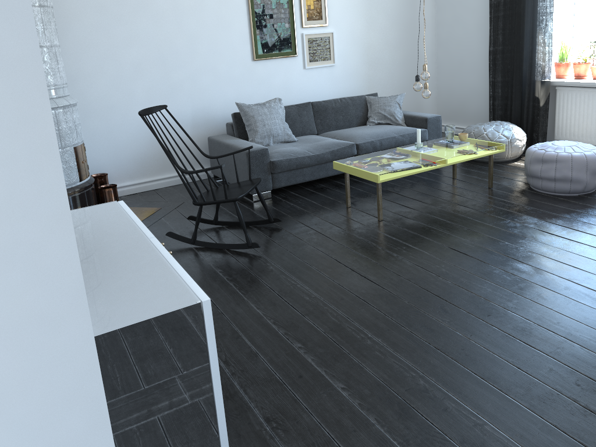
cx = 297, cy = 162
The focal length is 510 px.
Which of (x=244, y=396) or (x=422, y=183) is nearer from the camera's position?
(x=244, y=396)

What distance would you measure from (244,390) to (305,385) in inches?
10.3

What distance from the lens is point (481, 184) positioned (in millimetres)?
4686

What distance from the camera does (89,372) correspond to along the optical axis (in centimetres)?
59

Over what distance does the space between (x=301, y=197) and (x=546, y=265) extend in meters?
2.21

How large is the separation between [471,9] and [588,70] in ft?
5.19

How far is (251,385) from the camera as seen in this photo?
2199mm

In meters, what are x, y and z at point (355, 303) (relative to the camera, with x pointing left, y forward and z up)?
(-0.32, 2.80, -0.77)

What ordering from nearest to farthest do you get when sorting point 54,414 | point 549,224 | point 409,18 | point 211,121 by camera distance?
point 54,414
point 549,224
point 211,121
point 409,18

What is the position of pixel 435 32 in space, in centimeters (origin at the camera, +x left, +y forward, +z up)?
(-186, 693, 175)

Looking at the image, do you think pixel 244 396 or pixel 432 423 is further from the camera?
pixel 244 396

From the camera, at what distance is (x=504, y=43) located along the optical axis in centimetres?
586

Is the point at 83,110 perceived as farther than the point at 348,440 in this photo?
Yes

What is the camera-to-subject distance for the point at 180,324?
1.42 meters

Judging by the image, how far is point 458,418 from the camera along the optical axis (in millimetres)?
1927

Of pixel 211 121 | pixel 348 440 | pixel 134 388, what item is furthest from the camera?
pixel 211 121

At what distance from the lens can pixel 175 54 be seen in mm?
5237

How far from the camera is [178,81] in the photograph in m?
5.30

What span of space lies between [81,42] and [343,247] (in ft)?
10.3

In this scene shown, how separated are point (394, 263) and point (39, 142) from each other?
9.62ft

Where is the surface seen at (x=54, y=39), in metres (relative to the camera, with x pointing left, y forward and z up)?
(2.01, 4.23, 1.02)

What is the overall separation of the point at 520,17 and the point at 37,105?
6.00m

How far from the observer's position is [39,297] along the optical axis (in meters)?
0.55
